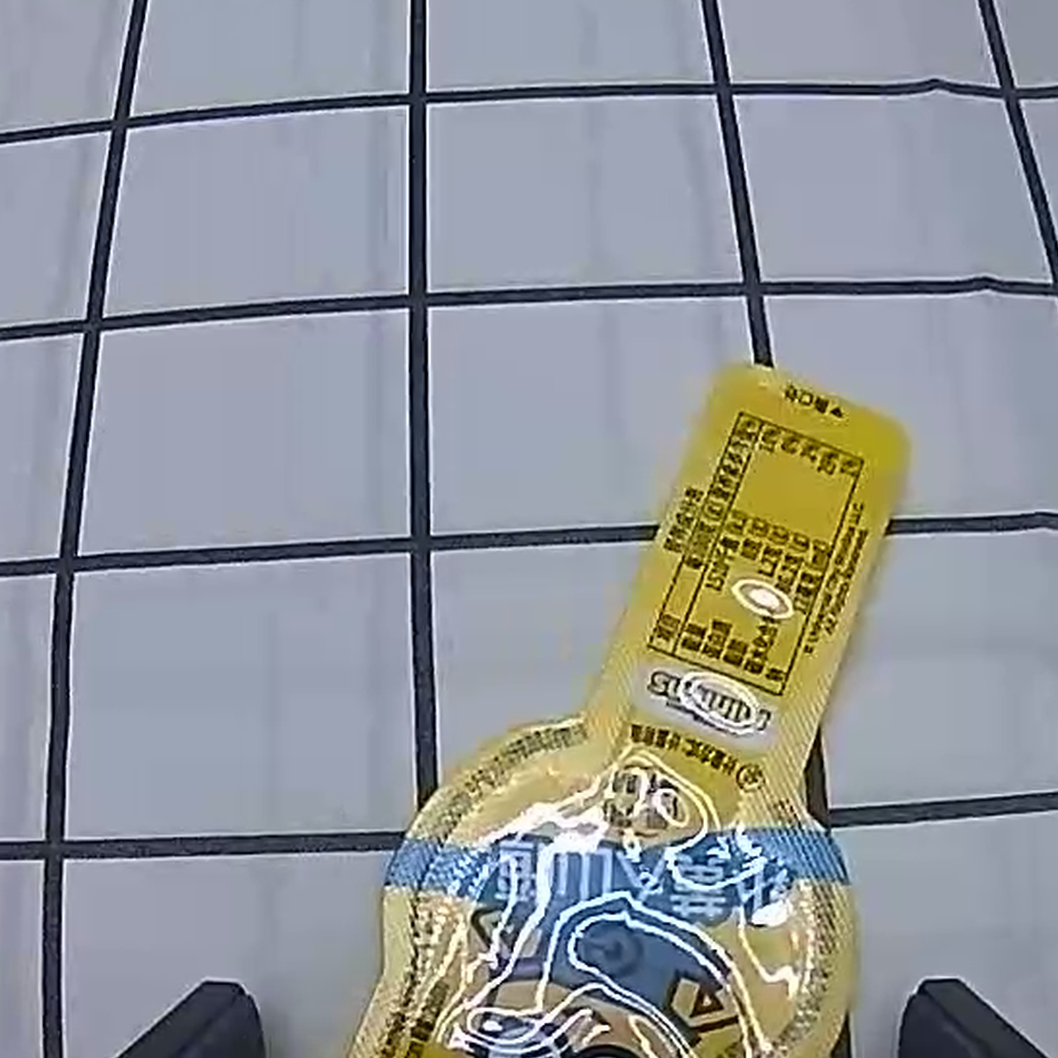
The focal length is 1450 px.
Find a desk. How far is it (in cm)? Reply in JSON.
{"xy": [252, 305], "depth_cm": 19.4}
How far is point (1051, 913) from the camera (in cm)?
16.8
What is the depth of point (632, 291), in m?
0.195
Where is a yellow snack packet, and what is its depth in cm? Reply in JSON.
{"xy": [622, 1002], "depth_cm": 15.4}
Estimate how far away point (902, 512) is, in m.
0.185
